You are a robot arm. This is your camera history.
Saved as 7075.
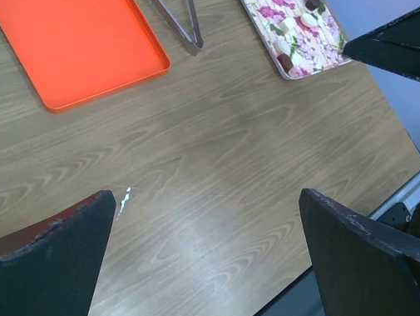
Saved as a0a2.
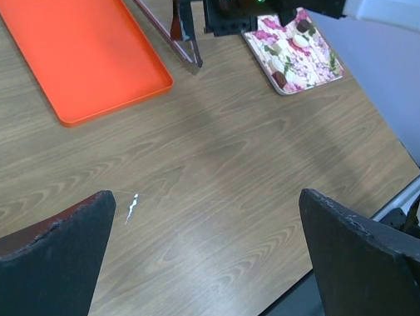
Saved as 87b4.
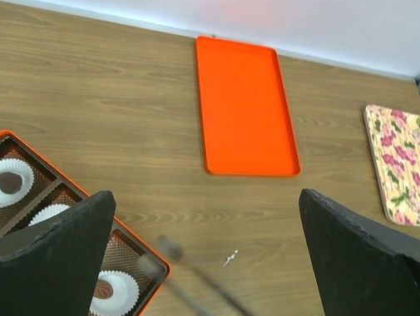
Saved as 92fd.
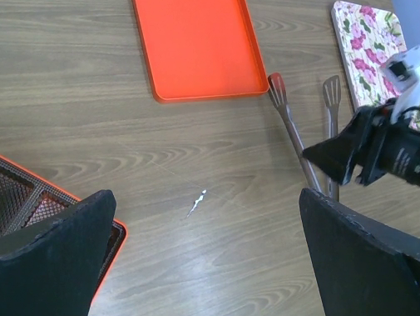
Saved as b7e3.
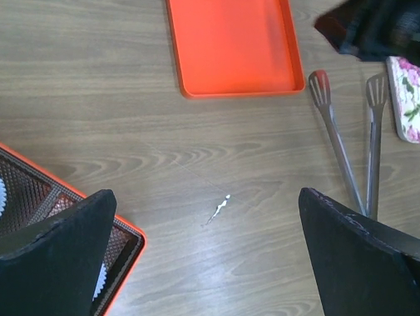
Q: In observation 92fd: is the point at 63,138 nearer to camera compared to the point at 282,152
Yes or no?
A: yes
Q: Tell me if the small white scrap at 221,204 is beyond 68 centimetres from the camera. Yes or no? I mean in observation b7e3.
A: no
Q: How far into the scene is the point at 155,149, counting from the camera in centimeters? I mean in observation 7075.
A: 48.0 centimetres
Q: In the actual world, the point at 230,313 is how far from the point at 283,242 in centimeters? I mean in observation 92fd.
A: 13.4 centimetres
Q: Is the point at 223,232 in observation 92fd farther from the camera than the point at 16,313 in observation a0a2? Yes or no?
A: yes
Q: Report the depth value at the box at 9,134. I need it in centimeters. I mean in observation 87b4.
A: 46.1 centimetres
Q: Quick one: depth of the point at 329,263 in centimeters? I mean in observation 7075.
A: 11.4 centimetres
